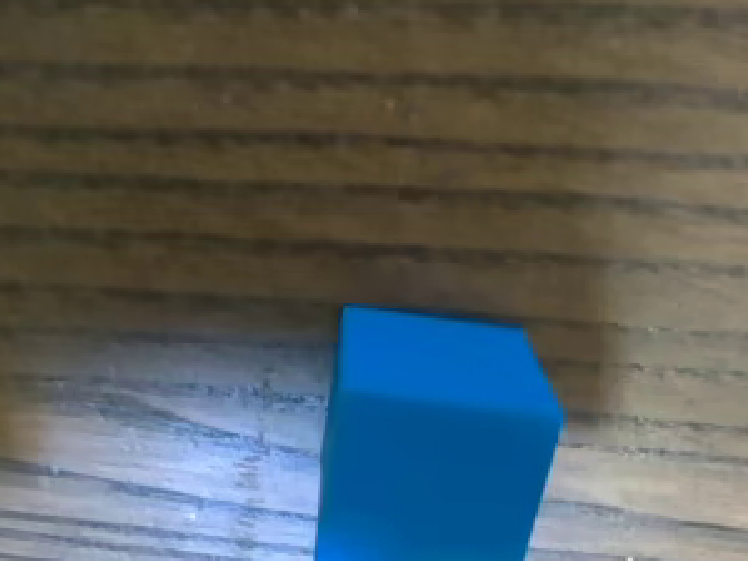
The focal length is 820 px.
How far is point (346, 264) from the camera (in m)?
0.113
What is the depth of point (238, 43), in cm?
10.2
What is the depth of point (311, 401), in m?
0.122
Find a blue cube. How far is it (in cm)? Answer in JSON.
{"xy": [431, 444], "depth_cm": 9.5}
